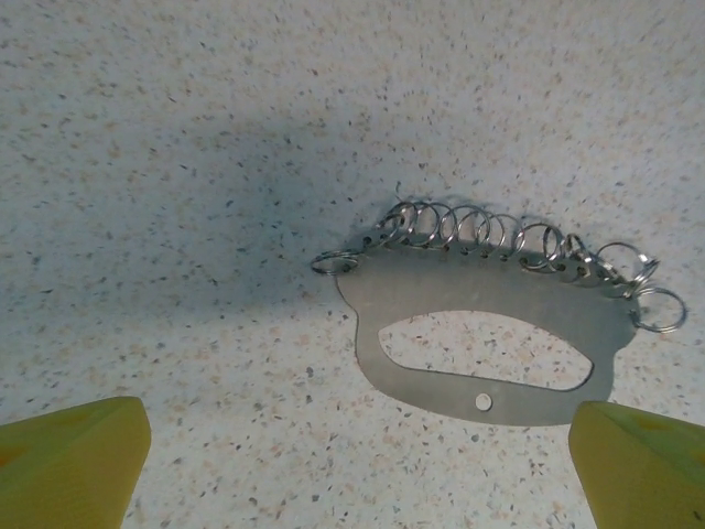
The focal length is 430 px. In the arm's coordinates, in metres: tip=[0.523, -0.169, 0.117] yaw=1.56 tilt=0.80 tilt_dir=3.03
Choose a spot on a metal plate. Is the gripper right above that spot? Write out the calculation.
Metal plate: at (400, 283)
Where the gripper would land: (335, 413)
Error right in the image ≈ 0.030 m
Error up in the image ≈ 0.060 m
Image right, in the arm's axes = (cos(yaw), sin(yaw)) = (cos(1.56), sin(1.56)) = (0.011, 1.000)
Image up, in the arm's axes = (-sin(yaw), cos(yaw)) = (-1.000, 0.011)
Move = error right · image right + error up · image up = 0.030 · (0.011, 1.000) + 0.060 · (-1.000, 0.011) = (-0.060, 0.031) m
New position = tip + move = (0.523, -0.169) + (-0.060, 0.031) = (0.463, -0.138) m
Length of the move = √((-0.060)² + 0.031²) = 0.068 m
Lined up (within 0.02 m)? 0.068 ≥ 0.02, so no
